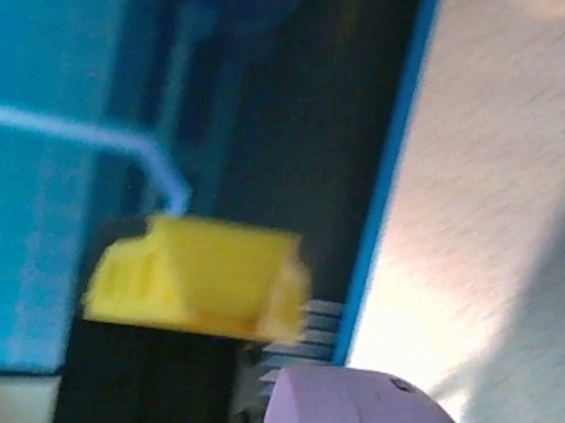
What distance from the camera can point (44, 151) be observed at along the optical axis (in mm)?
683

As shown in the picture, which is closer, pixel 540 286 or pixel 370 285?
pixel 540 286

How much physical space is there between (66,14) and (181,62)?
11.4cm

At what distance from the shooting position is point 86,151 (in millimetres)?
691

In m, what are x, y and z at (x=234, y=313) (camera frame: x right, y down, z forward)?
(-0.009, 0.021, 0.136)

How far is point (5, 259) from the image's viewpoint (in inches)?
27.26

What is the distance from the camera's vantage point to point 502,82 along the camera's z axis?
50.5cm

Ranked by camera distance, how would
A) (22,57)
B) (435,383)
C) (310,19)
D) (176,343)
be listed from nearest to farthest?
(176,343)
(435,383)
(22,57)
(310,19)

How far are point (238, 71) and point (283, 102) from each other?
2.27 inches

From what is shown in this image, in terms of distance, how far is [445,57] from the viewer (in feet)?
2.04

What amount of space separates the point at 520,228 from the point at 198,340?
306 millimetres

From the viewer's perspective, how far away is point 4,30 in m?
0.66

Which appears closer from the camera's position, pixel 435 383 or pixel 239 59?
pixel 435 383

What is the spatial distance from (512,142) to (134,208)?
0.40 metres

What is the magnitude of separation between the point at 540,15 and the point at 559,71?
0.06 m

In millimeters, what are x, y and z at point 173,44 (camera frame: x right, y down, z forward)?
(-108, -168, 691)

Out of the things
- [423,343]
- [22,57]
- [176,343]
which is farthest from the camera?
[22,57]

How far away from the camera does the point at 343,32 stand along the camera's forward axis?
0.72 meters

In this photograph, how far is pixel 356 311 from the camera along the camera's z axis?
0.76 meters

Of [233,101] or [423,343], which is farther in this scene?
[233,101]

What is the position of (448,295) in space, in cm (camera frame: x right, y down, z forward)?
(13.6, 6.8, 51.9)

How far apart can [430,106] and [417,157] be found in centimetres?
5.2

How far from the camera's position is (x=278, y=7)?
27.80 inches
